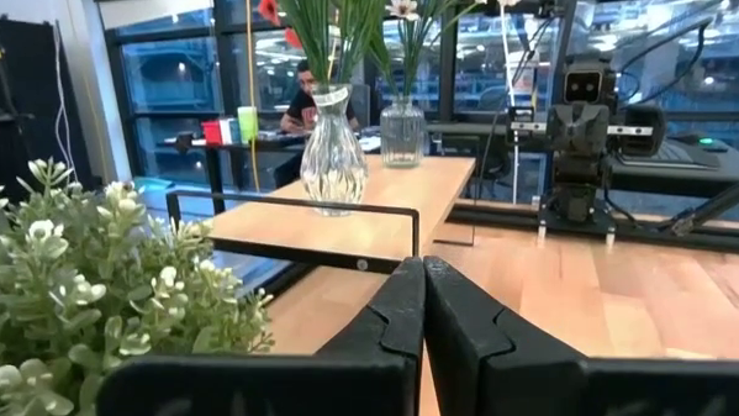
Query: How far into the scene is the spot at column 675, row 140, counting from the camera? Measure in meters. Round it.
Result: It's roughly 1.14 meters from the lens.
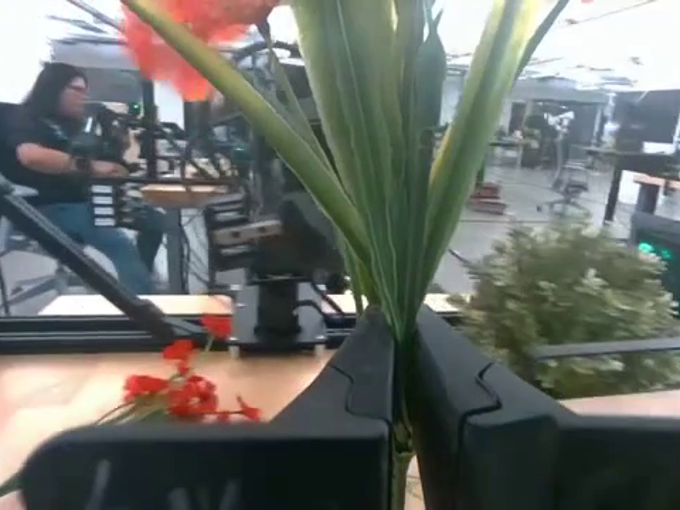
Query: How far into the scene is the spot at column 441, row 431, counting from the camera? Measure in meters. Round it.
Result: It's roughly 0.07 meters from the lens.
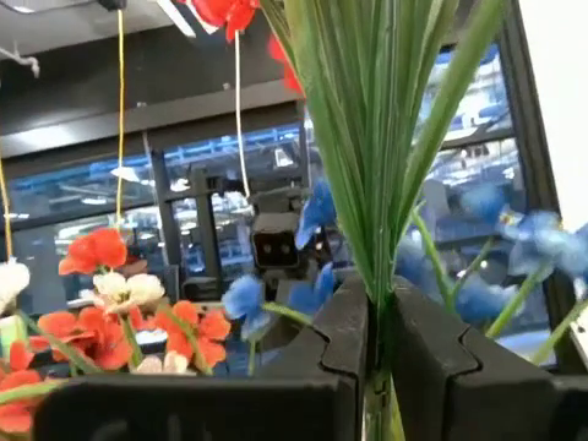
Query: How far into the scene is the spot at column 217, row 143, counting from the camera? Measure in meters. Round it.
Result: It's roughly 3.23 meters from the lens.
